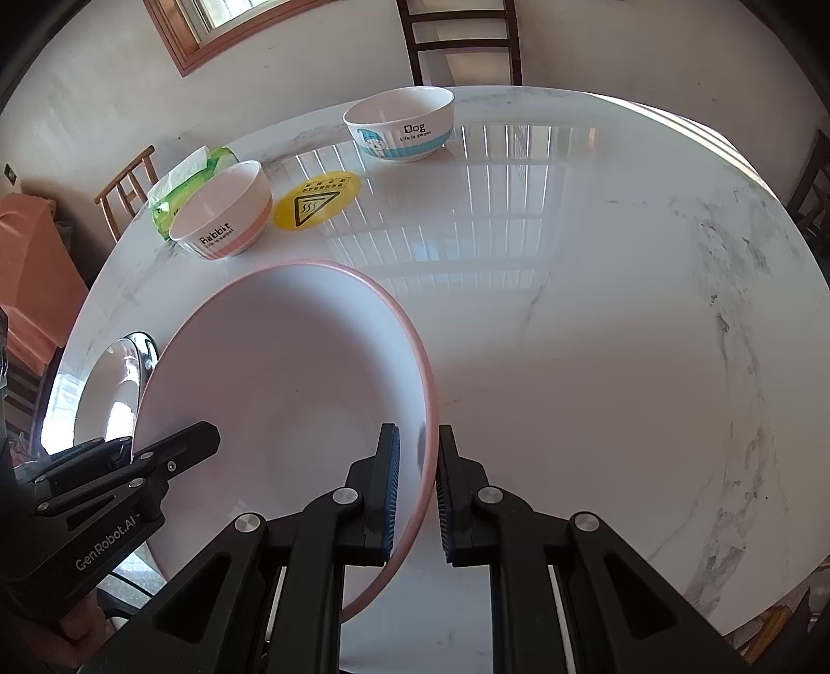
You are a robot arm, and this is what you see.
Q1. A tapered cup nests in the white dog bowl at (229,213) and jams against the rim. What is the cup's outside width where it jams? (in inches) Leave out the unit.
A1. 4.2

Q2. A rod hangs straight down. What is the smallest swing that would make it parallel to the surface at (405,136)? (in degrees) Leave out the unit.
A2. 8

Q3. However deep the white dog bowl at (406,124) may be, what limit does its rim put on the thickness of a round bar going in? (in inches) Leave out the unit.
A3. 4.3

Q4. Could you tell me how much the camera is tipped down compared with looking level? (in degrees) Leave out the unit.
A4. 59

